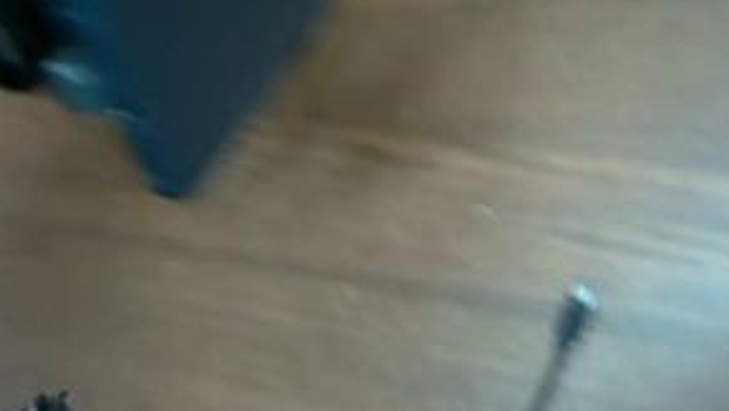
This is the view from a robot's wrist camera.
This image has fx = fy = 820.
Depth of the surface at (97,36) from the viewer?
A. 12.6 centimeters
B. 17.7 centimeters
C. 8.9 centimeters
B
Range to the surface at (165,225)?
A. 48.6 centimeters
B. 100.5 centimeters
A
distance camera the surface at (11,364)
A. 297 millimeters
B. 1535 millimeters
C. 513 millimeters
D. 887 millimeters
C
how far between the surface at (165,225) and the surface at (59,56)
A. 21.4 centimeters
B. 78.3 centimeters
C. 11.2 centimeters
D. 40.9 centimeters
A
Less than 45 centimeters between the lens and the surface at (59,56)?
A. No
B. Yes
B
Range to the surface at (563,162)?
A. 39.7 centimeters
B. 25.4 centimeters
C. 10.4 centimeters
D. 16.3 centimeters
A
